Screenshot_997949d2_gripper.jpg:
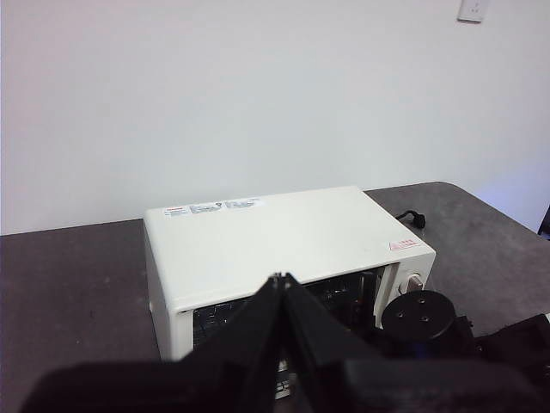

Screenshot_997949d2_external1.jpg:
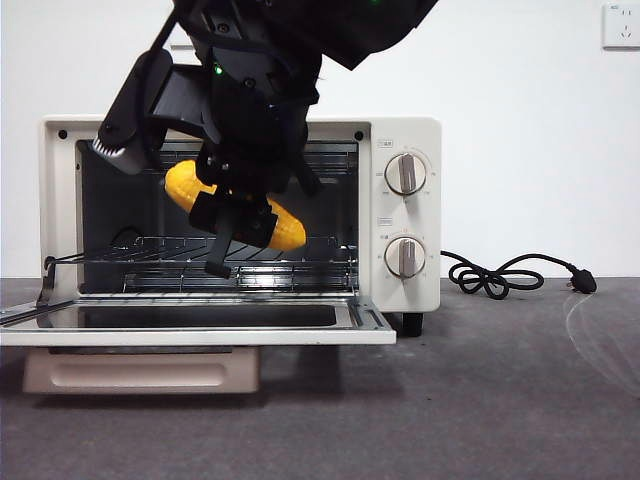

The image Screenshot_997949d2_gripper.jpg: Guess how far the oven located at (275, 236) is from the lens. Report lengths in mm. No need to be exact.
528 mm
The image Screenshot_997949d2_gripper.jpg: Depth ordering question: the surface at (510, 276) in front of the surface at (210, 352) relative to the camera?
no
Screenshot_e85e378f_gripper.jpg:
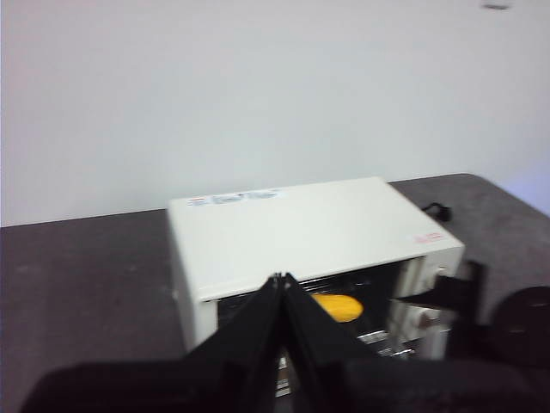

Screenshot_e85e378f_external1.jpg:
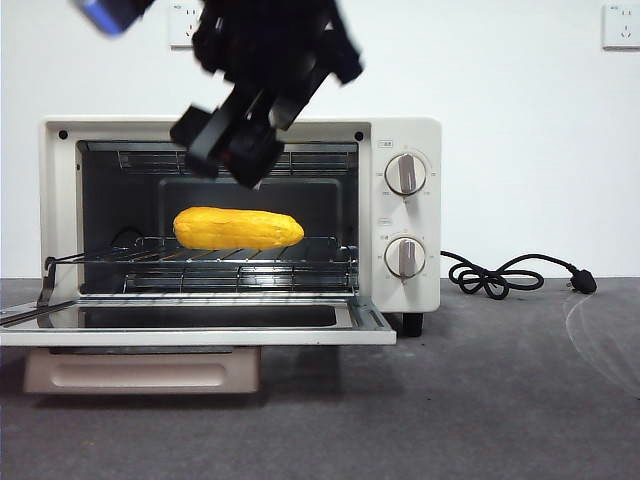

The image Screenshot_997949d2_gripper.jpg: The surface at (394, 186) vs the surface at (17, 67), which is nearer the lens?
the surface at (17, 67)
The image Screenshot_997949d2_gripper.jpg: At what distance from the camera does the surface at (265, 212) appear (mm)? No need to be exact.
580 mm
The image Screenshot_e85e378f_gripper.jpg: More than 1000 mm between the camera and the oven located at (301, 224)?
no
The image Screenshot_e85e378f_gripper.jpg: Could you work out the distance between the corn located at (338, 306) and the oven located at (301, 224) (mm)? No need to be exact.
122 mm
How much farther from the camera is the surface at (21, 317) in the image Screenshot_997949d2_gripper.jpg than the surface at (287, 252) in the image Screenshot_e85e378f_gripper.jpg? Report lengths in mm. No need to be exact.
129 mm
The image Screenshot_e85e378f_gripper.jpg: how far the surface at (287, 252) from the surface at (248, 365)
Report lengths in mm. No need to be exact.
402 mm
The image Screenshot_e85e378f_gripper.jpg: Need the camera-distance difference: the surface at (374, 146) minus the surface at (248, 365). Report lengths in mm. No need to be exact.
954 mm
